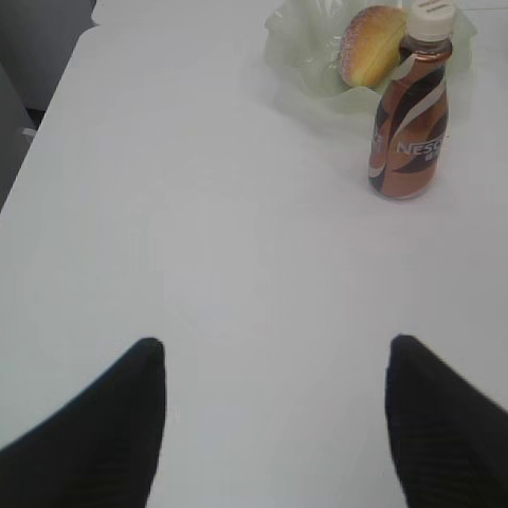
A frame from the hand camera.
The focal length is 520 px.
the coffee seen at (411,118) lateral side vs the fingertips = right
jaw tips to the plate seen at (297,74) forward along the gripper's pointing direction (m) = 0.447
the coffee seen at (411,118) camera depth (m) = 0.401
the plate seen at (297,74) lateral side vs the fingertips = right
